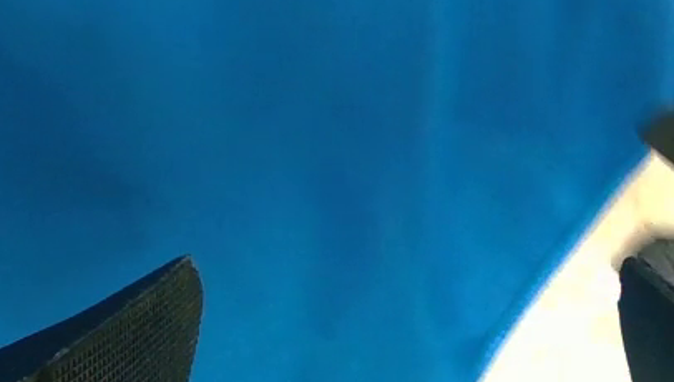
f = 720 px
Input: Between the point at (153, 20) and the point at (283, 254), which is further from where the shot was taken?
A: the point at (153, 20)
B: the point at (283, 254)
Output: B
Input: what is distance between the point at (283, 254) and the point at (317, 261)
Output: 0.011 meters.
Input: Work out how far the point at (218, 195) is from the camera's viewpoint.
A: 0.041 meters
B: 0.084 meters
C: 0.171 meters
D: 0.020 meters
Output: C
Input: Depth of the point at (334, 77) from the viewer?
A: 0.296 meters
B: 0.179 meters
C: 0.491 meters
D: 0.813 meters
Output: B
